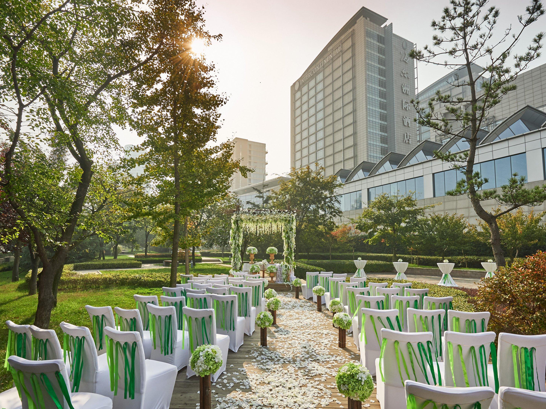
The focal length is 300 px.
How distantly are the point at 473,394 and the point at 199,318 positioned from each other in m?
3.34

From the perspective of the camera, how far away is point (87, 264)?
22.4m

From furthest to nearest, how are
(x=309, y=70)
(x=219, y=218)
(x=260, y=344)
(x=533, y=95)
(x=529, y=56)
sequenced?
(x=309, y=70) > (x=533, y=95) > (x=219, y=218) > (x=529, y=56) > (x=260, y=344)

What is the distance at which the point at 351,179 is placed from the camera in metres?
36.1

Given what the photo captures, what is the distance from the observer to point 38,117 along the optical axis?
16.9 ft

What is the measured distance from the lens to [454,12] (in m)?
8.89

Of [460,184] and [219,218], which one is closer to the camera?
[460,184]

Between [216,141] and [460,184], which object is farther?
[216,141]

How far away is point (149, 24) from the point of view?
844cm

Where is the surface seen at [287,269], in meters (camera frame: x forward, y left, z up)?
(14.15, -0.62, -3.03)

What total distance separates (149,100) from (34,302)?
7896 millimetres

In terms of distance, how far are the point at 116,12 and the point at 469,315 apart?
25.7 ft

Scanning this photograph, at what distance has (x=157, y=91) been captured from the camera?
10.1 m

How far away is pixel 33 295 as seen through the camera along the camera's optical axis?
1130 centimetres

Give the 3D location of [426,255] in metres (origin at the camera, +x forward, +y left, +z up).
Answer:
(25.60, -12.51, -4.19)

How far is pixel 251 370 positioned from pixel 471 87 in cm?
1001

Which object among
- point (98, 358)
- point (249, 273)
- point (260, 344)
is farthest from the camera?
point (249, 273)

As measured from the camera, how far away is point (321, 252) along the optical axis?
3050cm

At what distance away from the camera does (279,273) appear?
14234 millimetres

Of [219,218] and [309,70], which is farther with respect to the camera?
[309,70]

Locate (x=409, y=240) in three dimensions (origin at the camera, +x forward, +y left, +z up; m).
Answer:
(22.32, -9.68, -2.62)

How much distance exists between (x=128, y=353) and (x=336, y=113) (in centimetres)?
5736

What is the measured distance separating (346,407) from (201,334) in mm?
2081
